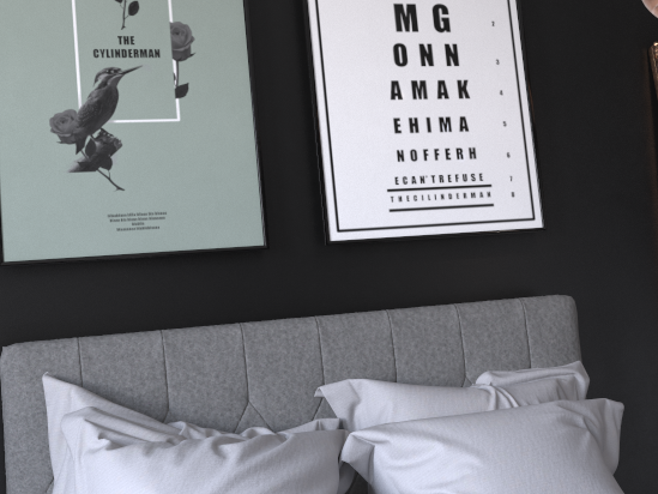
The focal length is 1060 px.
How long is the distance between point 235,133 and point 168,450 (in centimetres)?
108

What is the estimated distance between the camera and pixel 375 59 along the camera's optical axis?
3.47 m

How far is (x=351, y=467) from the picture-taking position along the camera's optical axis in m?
2.90

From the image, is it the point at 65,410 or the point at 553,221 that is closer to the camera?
the point at 65,410

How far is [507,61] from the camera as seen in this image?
361cm

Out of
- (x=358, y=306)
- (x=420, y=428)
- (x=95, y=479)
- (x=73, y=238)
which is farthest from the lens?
(x=358, y=306)

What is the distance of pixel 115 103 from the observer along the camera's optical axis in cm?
320

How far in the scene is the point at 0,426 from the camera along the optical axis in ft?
10.0

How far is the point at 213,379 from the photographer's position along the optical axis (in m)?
3.07

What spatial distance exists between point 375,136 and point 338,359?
0.75 m

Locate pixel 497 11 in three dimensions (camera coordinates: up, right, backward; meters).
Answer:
(0.81, 0.58, -3.62)

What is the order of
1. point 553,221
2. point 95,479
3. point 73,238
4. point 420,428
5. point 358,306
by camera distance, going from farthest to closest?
point 553,221
point 358,306
point 73,238
point 420,428
point 95,479

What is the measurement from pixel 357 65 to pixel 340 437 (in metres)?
1.23

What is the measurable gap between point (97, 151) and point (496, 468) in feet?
4.83

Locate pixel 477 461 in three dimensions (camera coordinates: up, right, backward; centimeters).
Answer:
(-54, 38, -269)

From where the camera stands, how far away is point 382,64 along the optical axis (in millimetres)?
3471

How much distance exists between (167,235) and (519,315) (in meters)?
1.14

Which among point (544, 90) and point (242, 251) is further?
point (544, 90)

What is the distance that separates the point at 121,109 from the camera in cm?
320

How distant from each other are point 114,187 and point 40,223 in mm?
236

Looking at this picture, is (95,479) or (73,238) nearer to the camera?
(95,479)

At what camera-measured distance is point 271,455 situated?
2.64 m

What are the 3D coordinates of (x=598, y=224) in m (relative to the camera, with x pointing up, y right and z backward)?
(0.08, 0.95, -3.70)
